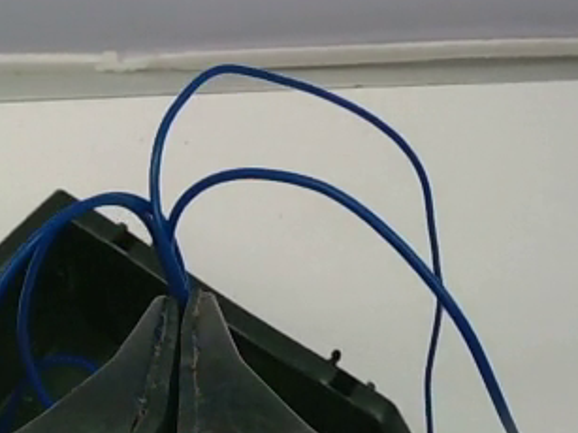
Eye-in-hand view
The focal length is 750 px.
What's the camera depth reading for the point at (260, 411)? I need it in cm. Number only. 8.8
For my depth test, please say which of the point at (505, 59) and the point at (507, 249) is the farther object. point at (505, 59)
Depth of the point at (347, 61) from the viewer? I need it in cm. Number only. 45.6
Work out how far the point at (123, 381) is from the point at (524, 411). I need it in cm. Number only. 26.3
Tell me the distance between the point at (93, 270) and the point at (507, 249). I need it in cm. Number only. 20.3
Say whether the point at (123, 381) sits closer to the lens than the point at (524, 411) does. Yep
